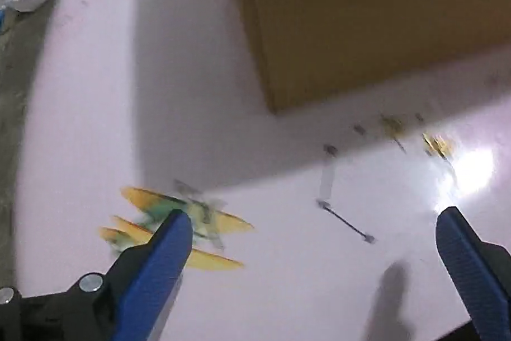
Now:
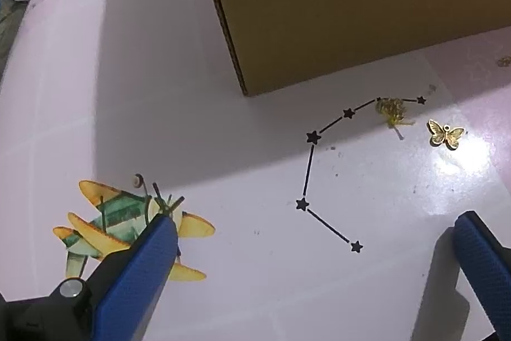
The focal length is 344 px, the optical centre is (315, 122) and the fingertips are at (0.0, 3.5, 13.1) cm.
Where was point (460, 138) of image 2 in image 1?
[450, 148]
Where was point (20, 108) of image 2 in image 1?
[55, 121]
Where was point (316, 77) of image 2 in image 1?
[330, 98]
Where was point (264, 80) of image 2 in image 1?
[289, 100]
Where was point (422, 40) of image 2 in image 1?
[420, 63]
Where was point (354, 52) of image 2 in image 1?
[362, 77]
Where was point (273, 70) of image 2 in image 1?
[296, 92]
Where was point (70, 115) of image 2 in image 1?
[107, 128]
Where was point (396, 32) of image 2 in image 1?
[397, 60]
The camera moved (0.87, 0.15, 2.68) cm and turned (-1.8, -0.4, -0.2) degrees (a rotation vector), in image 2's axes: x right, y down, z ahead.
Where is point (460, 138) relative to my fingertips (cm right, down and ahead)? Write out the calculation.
In image 1: (450, 148)
Lens distortion: small
With the camera's turn undone = (450, 148) rotated by (1.8, 0.4, 0.2) degrees = (452, 138)
Disparity in x = 452 − 460 = -8 px, too small to triangulate
Depth ≈ 13.4 cm
Right of the camera ≈ 6.0 cm
Down from the camera ≈ 0.7 cm
Offset = (right, down, depth) − fingertips = (6.0, 0.7, 13.4) − (0.0, 3.5, 13.1) = (6.0, -2.8, 0.3) cm
Between the fingers? no
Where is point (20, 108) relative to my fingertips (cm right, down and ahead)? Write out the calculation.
In image 1: (55, 121)
Lens distortion: too large to triangulate
Depth ≈ 14.6 cm
Right of the camera ≈ -17.2 cm
Down from the camera ≈ -0.8 cm
Offset = (right, down, depth) − fingertips = (-17.2, -0.8, 14.6) − (0.0, 3.5, 13.1) = (-17.2, -4.3, 1.5) cm
Between the fingers? no
